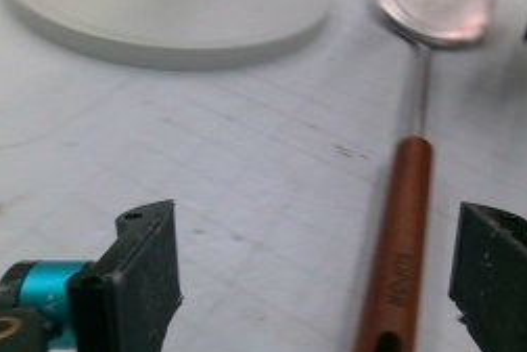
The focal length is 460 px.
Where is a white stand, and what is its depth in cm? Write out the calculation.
Pixel: (174, 15)
Edge pixels: (19, 14), (325, 14)
Size in the image = 325 - 19 = 306 px
Real size ≈ 17.4 cm
Depth = focal length · real size / size in the image = 460 · 17.4 / 306 = 26.2 cm
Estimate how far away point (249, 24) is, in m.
0.261
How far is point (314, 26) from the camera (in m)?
0.273
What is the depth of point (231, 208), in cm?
18.2
